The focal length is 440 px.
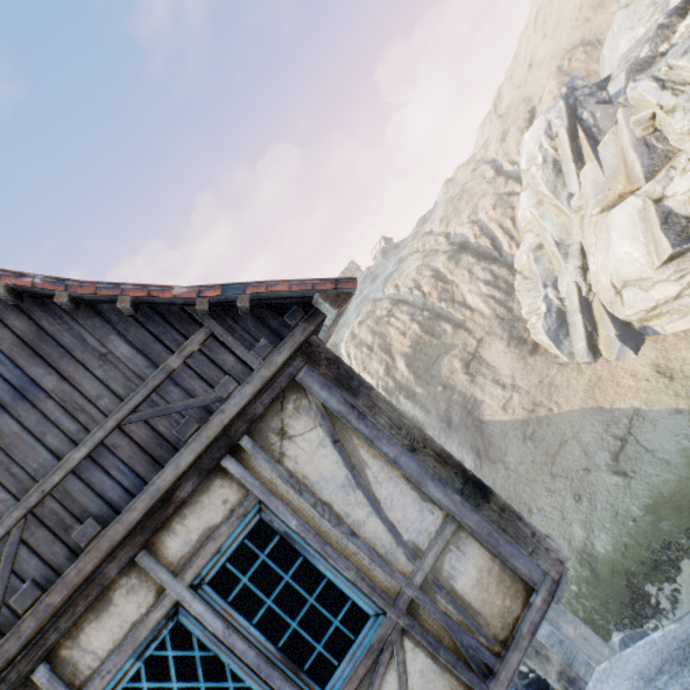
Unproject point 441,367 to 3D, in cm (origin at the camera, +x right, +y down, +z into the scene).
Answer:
(747, 161, 3368)

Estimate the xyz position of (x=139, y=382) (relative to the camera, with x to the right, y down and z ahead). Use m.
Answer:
(-1.61, 0.28, 3.53)

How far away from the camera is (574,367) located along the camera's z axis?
24.0m

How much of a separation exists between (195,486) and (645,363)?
74.8 ft

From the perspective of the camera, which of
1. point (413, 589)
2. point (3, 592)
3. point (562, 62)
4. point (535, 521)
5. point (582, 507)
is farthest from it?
point (562, 62)

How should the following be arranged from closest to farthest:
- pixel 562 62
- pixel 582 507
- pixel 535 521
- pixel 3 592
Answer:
pixel 3 592, pixel 582 507, pixel 535 521, pixel 562 62

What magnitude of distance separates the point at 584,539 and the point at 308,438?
60.2 ft

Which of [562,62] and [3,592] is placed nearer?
[3,592]

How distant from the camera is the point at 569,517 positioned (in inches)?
745

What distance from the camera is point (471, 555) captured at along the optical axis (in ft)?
12.5

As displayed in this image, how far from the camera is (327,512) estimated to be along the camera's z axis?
12.0 feet

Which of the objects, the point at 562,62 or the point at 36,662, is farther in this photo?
the point at 562,62

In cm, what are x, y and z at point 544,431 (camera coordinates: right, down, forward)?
(1062, 449, 2323)

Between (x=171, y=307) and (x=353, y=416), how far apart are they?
181 cm

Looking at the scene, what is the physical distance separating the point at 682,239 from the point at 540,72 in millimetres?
39275

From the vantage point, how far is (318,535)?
3.62 metres

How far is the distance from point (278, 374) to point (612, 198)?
84.5 feet

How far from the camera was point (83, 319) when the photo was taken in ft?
11.7

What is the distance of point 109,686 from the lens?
3227 millimetres

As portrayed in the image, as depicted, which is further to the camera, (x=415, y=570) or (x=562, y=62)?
(x=562, y=62)

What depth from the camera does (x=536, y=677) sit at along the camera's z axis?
7215 millimetres

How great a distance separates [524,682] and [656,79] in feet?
79.7

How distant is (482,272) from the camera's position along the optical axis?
35.6 m
